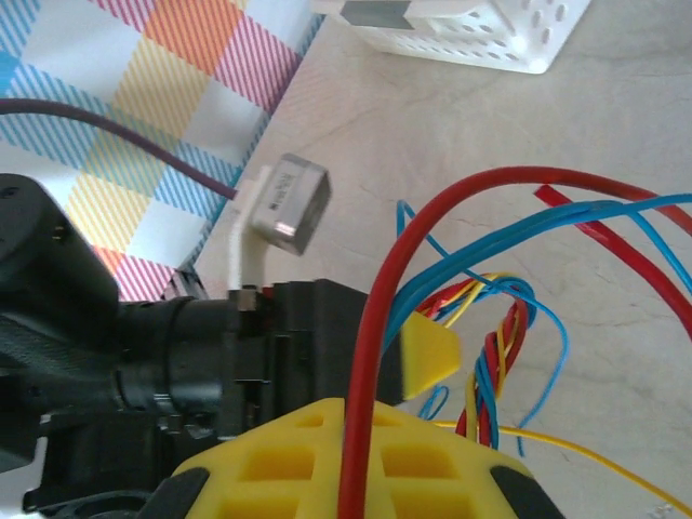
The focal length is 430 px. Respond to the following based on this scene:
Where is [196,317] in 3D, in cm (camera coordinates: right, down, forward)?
(-6.2, 2.4, 18.1)

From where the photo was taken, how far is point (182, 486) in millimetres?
60

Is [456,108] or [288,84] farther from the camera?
[288,84]

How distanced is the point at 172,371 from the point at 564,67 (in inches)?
11.24

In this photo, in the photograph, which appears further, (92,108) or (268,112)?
(268,112)

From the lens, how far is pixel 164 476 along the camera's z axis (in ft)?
1.03

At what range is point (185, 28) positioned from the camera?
1.615ft

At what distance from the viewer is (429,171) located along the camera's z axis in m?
0.32

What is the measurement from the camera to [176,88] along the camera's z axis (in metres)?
0.52

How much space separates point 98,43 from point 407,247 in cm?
52.8

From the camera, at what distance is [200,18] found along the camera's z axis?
0.50m

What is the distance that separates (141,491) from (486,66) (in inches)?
15.38

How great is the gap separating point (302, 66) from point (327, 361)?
46.1cm

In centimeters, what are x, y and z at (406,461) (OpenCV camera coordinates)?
(1.1, 3.4, 7.2)

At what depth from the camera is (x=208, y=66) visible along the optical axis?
0.52 meters

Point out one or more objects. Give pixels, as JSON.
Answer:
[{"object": "red strand", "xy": [378, 315]}]

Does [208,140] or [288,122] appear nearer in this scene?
[288,122]

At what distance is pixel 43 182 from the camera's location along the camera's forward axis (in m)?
0.49
